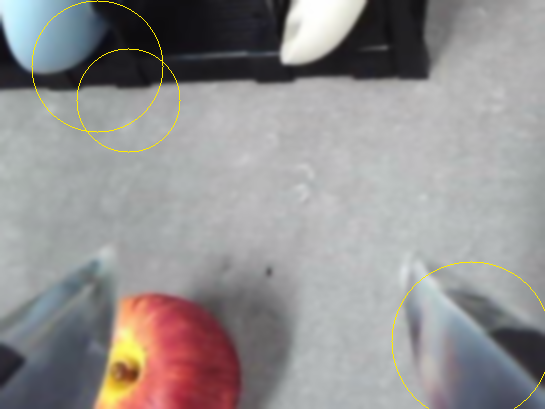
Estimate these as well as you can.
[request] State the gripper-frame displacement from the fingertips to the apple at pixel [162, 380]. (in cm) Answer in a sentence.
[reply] Move 3.9 cm to the left, 11.2 cm down and 10.2 cm forward.
